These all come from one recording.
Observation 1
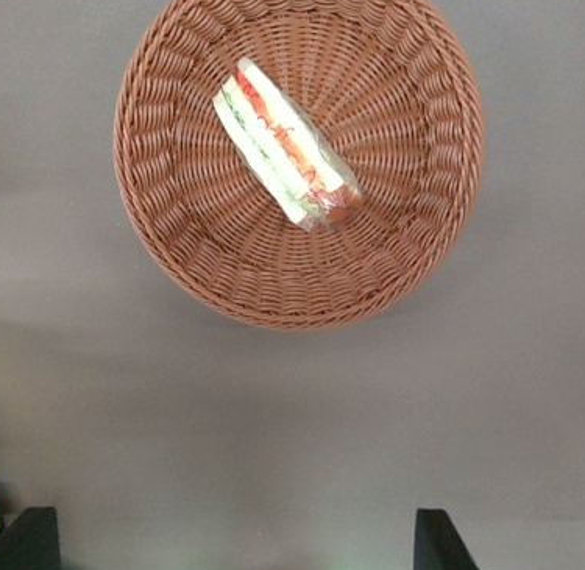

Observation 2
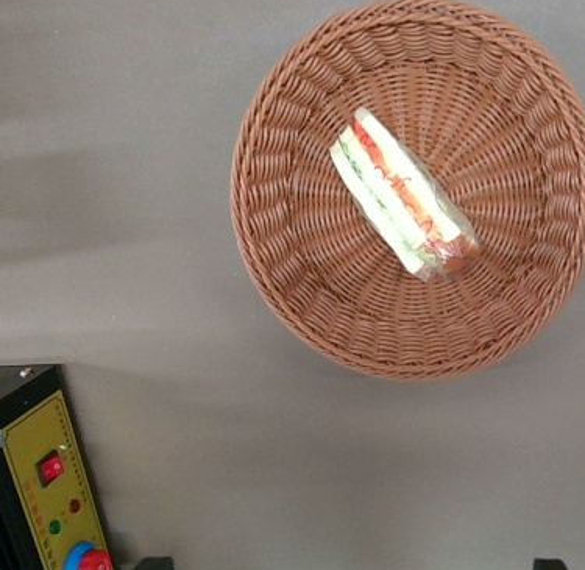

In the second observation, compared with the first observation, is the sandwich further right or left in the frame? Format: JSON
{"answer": "right"}
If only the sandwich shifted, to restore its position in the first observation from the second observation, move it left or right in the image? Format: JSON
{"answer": "left"}
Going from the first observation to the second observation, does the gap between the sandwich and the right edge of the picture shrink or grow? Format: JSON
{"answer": "shrink"}
